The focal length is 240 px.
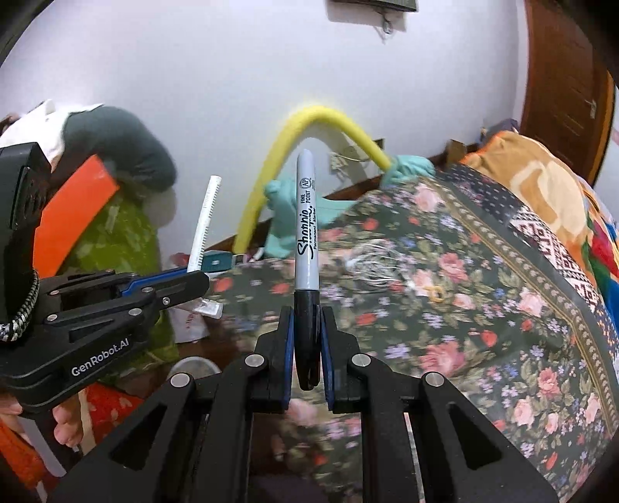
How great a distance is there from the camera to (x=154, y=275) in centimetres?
14.0

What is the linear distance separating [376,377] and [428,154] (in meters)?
1.549

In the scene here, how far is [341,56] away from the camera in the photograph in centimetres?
65.7

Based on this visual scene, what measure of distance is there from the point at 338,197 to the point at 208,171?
2.054 ft

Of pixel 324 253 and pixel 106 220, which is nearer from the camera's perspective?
pixel 324 253

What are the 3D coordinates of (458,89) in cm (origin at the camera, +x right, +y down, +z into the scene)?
(95.5, -101.5, 95.6)

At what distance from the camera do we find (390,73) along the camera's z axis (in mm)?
772

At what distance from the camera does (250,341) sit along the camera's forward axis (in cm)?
26.9

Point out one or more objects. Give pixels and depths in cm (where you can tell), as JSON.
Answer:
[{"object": "small yellow ring", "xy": [436, 292]}, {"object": "Sharpie marker", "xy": [306, 228], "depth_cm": 13.1}, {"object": "floral bedspread", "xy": [484, 310], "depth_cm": 25.8}]

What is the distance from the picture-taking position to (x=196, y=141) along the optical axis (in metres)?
0.677

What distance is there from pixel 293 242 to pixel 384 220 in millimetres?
491

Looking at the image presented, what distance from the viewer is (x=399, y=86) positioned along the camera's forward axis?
2.743 ft

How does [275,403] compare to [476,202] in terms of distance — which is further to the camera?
[476,202]

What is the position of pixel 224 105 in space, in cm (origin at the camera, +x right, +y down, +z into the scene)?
(-25.5, -49.1, 63.9)

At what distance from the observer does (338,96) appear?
780mm

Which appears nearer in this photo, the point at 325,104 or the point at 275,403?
the point at 275,403

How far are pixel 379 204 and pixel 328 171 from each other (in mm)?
675

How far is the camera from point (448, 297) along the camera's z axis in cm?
29.2
